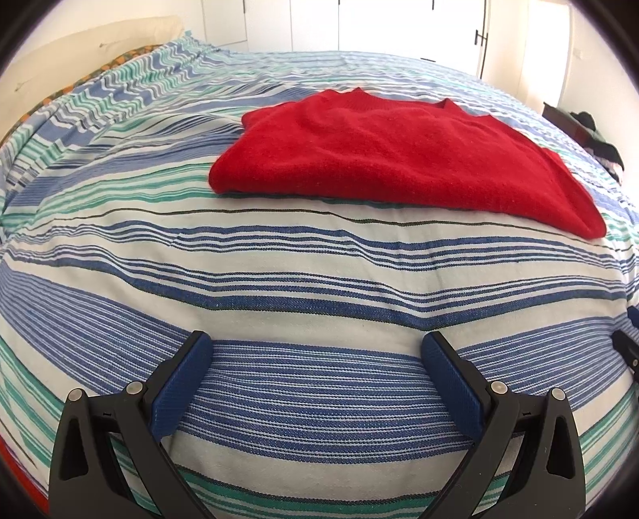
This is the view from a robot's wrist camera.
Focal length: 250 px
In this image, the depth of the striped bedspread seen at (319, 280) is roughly 10.5 centimeters.
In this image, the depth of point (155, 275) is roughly 10.5 centimeters.
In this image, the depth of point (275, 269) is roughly 10.8 centimeters.
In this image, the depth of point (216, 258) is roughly 11.2 centimeters.
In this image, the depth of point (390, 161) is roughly 14.2 centimeters.
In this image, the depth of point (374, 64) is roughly 63.8 centimeters.
